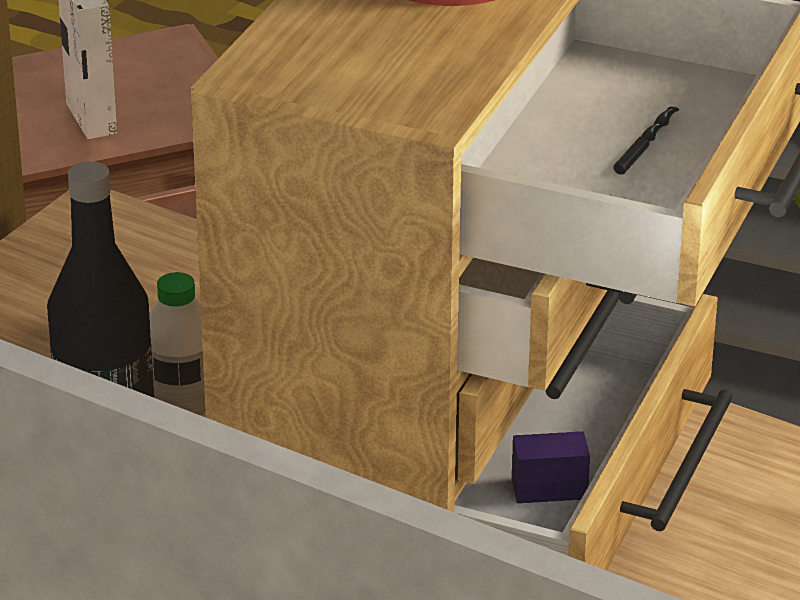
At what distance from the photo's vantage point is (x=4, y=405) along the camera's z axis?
1463 millimetres

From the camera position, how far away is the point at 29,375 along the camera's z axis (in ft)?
4.729

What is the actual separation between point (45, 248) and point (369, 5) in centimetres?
69.7

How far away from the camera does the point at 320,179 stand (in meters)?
1.714

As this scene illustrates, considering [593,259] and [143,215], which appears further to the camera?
[143,215]

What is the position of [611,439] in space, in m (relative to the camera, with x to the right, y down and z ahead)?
(0.158, 0.104, 2.018)

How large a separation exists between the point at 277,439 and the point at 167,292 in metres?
0.325

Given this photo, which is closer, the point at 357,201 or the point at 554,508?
the point at 357,201

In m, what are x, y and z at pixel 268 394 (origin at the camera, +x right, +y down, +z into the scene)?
(-0.089, 0.064, 1.828)

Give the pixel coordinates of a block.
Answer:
(550, 467)

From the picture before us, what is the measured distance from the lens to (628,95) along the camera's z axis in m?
1.896

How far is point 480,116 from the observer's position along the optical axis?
170.0 cm

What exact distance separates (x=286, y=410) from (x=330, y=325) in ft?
0.281

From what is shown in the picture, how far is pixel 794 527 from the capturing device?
6.900 feet

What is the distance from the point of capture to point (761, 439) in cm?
219.7

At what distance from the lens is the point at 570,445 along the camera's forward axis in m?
1.946

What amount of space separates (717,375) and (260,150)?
2056 mm

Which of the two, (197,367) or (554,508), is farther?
(197,367)
